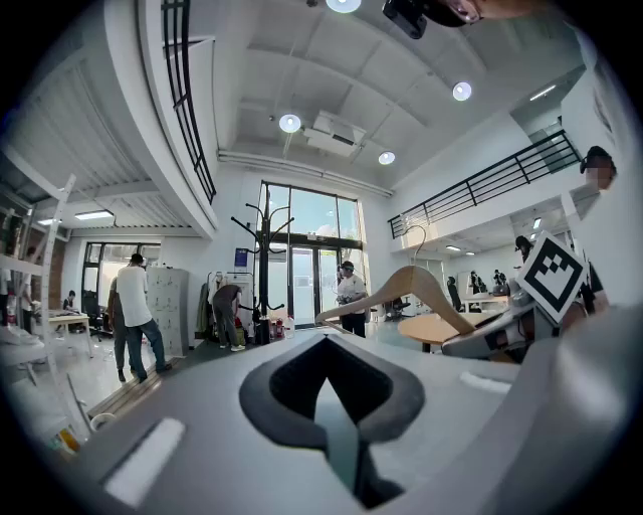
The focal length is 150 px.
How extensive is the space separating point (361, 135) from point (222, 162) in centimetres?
407.1

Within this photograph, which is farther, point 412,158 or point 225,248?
point 412,158

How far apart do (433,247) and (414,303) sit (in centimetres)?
212.4

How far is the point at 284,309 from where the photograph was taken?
12.349 ft

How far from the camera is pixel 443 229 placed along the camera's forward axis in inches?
140.93

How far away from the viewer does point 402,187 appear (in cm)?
499.4

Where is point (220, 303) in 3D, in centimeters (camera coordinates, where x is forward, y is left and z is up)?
(249.2, 194.0, -89.0)

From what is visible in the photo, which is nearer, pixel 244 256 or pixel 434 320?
pixel 434 320

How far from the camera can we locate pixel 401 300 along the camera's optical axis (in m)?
4.470

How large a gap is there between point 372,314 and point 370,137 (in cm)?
578.2

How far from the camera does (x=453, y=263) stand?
5367 millimetres

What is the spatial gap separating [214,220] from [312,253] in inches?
107.83

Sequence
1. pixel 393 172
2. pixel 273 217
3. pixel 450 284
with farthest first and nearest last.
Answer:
pixel 393 172, pixel 273 217, pixel 450 284

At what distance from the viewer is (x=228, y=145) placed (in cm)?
338.8

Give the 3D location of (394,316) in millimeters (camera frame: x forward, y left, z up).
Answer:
(4316, -2237, -1882)

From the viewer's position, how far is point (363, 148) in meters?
4.482

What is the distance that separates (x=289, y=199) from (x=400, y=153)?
4.407 meters

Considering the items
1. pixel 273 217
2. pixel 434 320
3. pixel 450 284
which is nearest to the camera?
pixel 434 320

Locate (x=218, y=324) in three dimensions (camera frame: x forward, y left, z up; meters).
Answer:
(2.471, 2.034, -1.328)

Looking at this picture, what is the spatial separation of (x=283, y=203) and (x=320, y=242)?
166.7 centimetres

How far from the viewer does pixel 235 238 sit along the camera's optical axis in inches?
136.02

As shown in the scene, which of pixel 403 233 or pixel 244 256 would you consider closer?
pixel 244 256

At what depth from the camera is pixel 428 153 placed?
12.563ft
